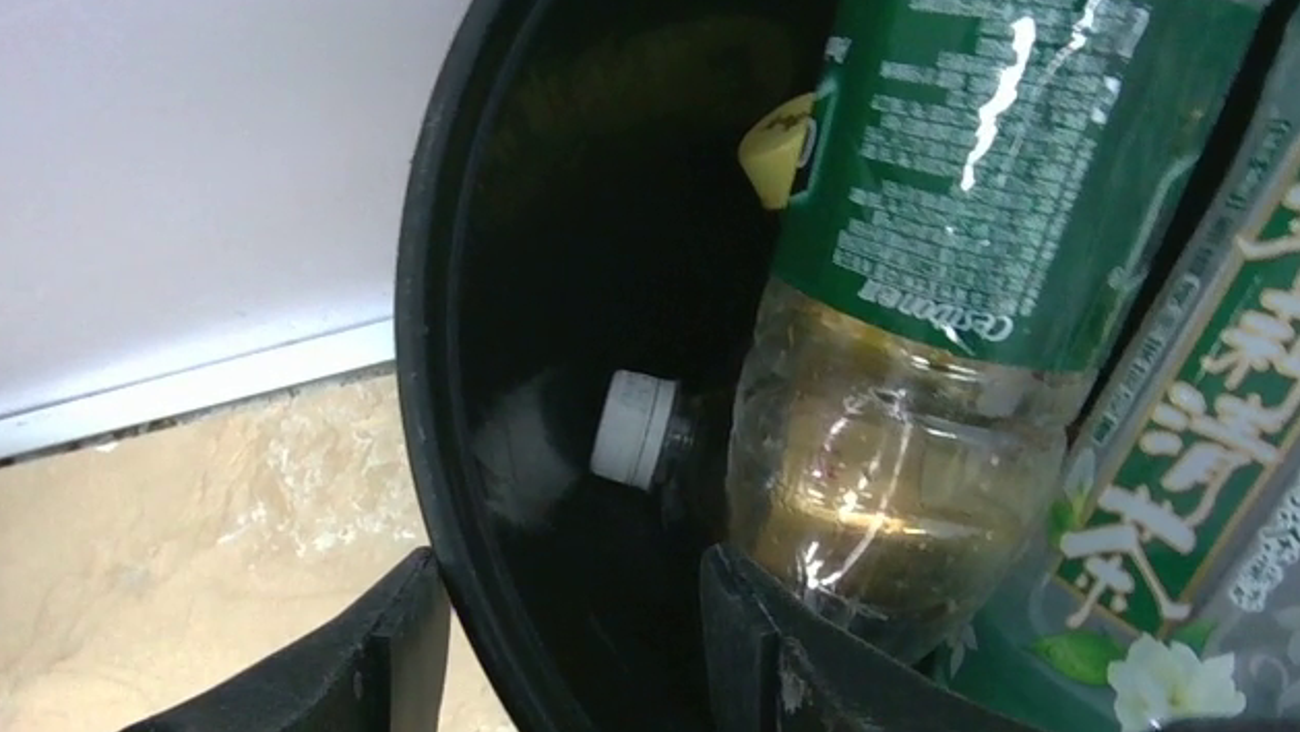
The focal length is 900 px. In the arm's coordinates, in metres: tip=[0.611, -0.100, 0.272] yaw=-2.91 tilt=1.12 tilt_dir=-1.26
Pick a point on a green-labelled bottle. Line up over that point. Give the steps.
Green-labelled bottle: at (933, 205)
Spot straight below the gripper: (667, 624)
Offset right in the picture ≈ 0.058 m
Offset up in the picture ≈ 0.052 m
Picture right, in the arm's axes = (cos(yaw), sin(yaw)) = (cos(-2.91), sin(-2.91)) = (-0.973, -0.230)
Picture up, in the arm's axes = (-sin(yaw), cos(yaw)) = (0.230, -0.973)
Move = offset right × picture right + offset up × picture up = 0.058 × (-0.973, -0.230) + 0.052 × (0.230, -0.973) = (-0.044, -0.064) m
Target = tip + move = (0.611, -0.100) + (-0.044, -0.064) = (0.567, -0.164) m
Length of the move = √((-0.044)² + (-0.064)²) = 0.078 m
Lined up before moving (within 0.02 m)? 0.078 ≥ 0.02, so no
